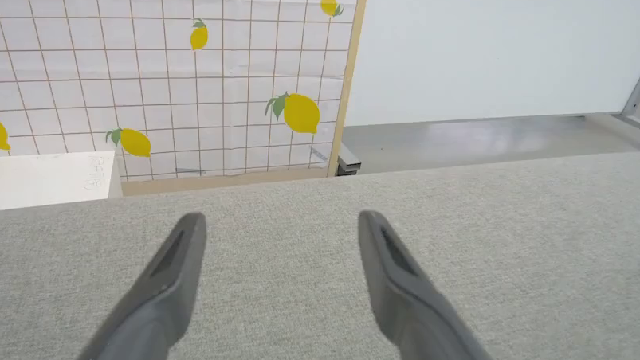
Question: What's the depth of the point at (567,318) in this frame in meters? Return JSON.
Answer: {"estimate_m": 0.217}

Question: Please compute the straight-line distance between the point at (567,318) and the point at (289,162). Report lengths in meters. Return JSON.
Answer: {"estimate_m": 0.694}

Question: which is deeper the point at (353,10) or the point at (289,162)
Return JSON.
Answer: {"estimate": "point at (289,162)"}

Question: Compute the depth of the point at (49,123) in camera coordinates. Report lengths in meters. Return JSON.
Answer: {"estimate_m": 0.639}

Question: How far does the point at (602,262) lie from the point of view of this shot in meters? Return JSON.
Answer: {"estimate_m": 0.265}

Question: checking depth order, the point at (509,212) or the point at (263,264) nearer the camera? Return JSON.
Answer: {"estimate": "point at (263,264)"}

